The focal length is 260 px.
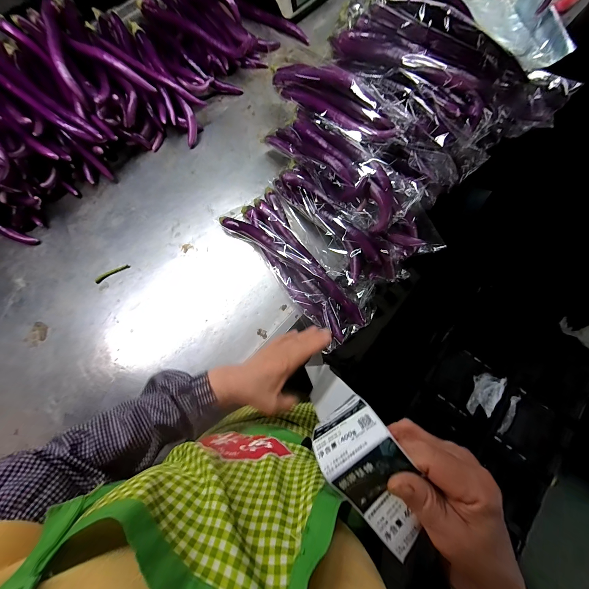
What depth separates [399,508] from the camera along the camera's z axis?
202 mm

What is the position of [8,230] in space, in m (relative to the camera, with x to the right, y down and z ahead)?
(-0.671, -0.150, 0.600)

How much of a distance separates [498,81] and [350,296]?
472 mm

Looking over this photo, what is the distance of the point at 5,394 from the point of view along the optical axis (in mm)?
525

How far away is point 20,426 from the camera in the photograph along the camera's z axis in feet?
1.677

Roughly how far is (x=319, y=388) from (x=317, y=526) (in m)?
0.265

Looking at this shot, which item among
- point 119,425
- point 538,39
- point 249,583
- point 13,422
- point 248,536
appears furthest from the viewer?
point 538,39

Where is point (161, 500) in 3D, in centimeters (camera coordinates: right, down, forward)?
(-10.2, 15.9, 19.7)

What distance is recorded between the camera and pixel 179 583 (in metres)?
0.155

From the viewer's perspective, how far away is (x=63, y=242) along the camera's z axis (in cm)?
61.3

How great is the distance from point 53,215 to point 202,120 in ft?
1.510

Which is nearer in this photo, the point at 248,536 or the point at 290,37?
the point at 248,536

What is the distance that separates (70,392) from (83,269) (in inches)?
10.58

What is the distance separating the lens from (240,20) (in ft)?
2.672

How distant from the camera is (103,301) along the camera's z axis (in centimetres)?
57.6

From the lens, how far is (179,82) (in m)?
0.682

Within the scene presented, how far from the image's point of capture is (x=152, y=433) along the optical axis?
0.307 m

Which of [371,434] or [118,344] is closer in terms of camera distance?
[371,434]

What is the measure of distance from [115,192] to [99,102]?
0.190 metres

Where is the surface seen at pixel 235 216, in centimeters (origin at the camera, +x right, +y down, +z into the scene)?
(-14.7, -19.3, 63.2)

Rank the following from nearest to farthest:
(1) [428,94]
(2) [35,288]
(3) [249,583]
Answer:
1. (3) [249,583]
2. (1) [428,94]
3. (2) [35,288]

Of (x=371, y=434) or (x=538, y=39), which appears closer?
(x=371, y=434)
